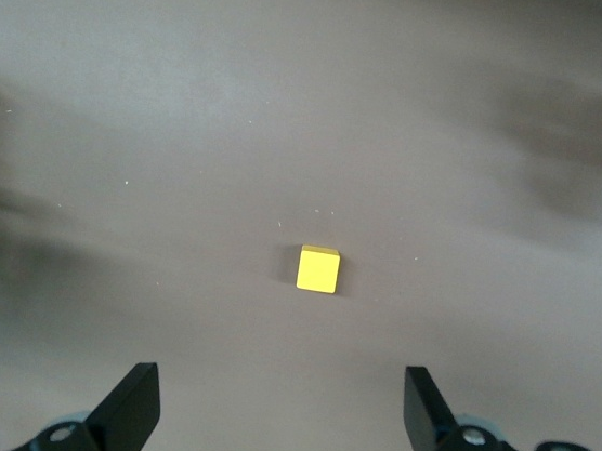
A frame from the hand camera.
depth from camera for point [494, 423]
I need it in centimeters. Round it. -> approx. 59 cm
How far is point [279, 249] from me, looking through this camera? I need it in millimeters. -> approx. 582 mm
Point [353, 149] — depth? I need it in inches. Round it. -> approx. 22 in
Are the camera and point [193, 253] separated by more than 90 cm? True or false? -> false
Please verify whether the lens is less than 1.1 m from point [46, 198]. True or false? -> true
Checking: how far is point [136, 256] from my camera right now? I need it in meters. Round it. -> approx. 0.60 m
